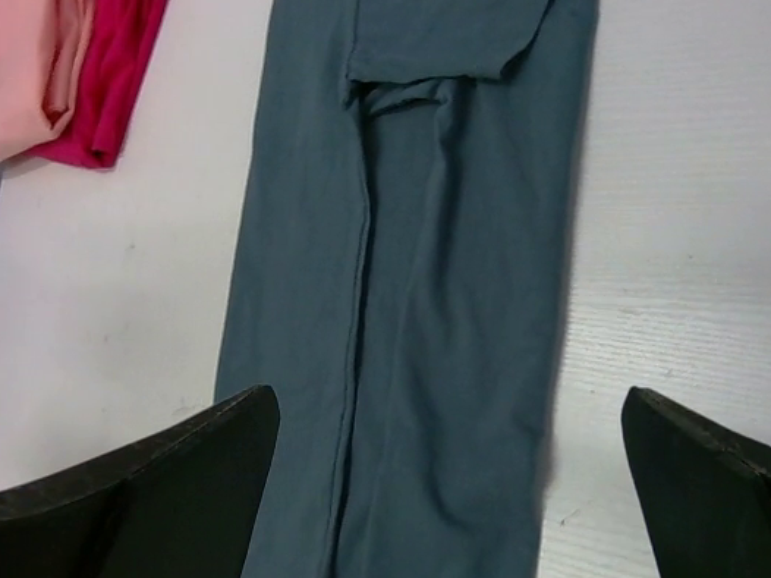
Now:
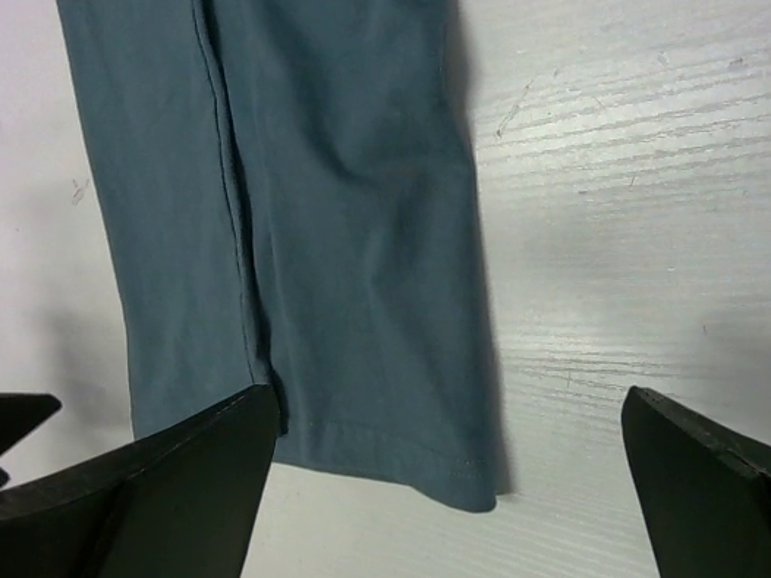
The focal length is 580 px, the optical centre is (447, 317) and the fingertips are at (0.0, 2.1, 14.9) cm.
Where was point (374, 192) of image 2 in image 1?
[463, 535]
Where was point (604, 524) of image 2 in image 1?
out of view
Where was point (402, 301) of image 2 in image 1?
out of view
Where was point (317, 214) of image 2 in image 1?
[412, 530]
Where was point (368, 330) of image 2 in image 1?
out of view
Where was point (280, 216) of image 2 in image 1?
[380, 518]
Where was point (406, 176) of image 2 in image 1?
[490, 530]
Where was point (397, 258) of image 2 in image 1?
out of view
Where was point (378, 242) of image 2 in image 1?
[457, 571]
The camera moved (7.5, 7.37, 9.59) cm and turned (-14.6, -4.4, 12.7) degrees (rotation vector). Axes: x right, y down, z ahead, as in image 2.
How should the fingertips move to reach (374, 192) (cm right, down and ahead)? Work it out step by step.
Same point in image 1: (463, 535)
Lens distortion: small
With the camera's turn undone = (463, 535) rotated by (14.6, 4.4, -12.7) degrees = (535, 367)
Shift in y = 367 - 192 = 175 px
Pixels from centre = 367 - 317 = 50 px
Depth = (focal length * move down - pixels from centre * move ahead) / shift = (580 * 7.37 - 50 * 9.59) / 175 = (4274.6 - 479.5) / 175 = 3795.1 / 175 = 21.7 cm
Right of the camera = (x - centre x) * depth / focal length = (374 - 447) * 21.7 / 580 = -2.7 cm
Down from the camera = (y - centre y) * depth / focal length = (192 - 317) * 21.7 / 580 = -4.7 cm
Offset = (right, down, depth) - fingertips = (-2.7, -4.7, 21.7) - (0.0, 2.1, 14.9) = (-2.7, -6.8, 6.8) cm
Would the fingertips close on that exact spot? no
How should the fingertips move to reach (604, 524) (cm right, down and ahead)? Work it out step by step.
Same point in image 1: out of view, so can't triangulate
Depth by eye ≈ 20.4 cm
Right of the camera = (x - centre x) * depth / focal length = (604 - 447) * 20.4 / 580 = 5.5 cm
Down from the camera = (y - centre y) * depth / focal length = (524 - 317) * 20.4 / 580 = 7.3 cm
Offset = (right, down, depth) - fingertips = (5.5, 7.3, 20.4) - (0.0, 2.1, 14.9) = (5.5, 5.2, 5.5) cm
Would the fingertips close on that exact spot? no
